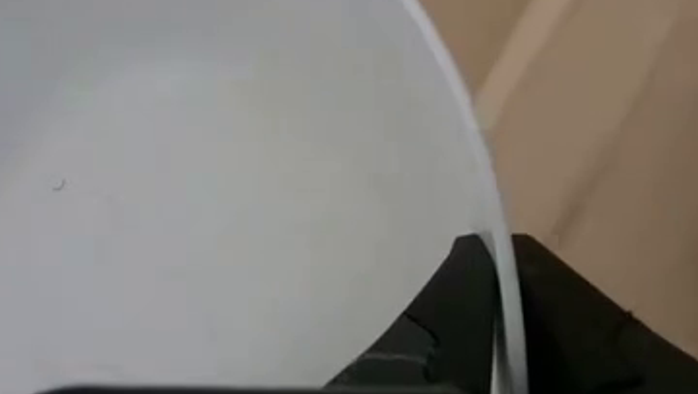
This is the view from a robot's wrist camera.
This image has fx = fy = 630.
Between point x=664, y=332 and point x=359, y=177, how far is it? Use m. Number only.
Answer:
0.093
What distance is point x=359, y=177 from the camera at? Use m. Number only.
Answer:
0.141
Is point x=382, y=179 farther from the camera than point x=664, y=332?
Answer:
nope
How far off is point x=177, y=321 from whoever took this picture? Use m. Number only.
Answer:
0.156
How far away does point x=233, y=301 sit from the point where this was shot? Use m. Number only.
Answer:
0.153
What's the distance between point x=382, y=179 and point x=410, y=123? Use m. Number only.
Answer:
0.016
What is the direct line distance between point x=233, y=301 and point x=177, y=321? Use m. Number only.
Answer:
0.015
